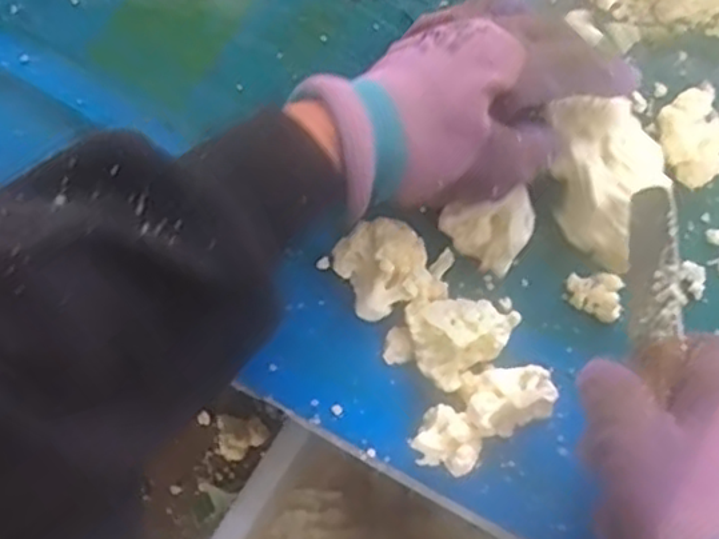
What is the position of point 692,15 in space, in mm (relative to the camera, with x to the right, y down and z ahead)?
(169, -129, 410)

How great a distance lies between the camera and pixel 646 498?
10.35 inches

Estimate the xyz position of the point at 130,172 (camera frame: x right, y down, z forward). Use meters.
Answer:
(-0.084, -0.035, 0.303)

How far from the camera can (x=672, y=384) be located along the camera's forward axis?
299 millimetres

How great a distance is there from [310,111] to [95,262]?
0.361 feet

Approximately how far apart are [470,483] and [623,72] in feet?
0.649

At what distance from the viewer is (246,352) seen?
33.1cm

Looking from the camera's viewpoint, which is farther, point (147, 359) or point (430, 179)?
point (430, 179)

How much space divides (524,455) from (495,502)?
2.5 cm

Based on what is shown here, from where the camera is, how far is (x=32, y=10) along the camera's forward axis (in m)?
0.426

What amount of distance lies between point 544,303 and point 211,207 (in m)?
0.174

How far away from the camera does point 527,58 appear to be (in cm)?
33.6

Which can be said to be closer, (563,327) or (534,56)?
(534,56)

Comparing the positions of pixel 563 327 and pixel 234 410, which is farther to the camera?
pixel 234 410

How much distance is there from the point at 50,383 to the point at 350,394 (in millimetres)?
155

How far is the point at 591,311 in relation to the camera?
1.250 feet

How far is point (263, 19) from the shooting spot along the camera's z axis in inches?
16.78

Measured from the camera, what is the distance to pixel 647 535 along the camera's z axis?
0.257m

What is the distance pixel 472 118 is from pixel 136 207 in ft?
0.443

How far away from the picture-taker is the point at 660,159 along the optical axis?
0.385m

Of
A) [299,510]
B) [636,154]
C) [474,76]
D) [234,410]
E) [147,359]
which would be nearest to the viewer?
[147,359]

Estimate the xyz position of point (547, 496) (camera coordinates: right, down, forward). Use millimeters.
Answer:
(85, 103, 367)

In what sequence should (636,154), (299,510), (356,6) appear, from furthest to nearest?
(299,510), (356,6), (636,154)
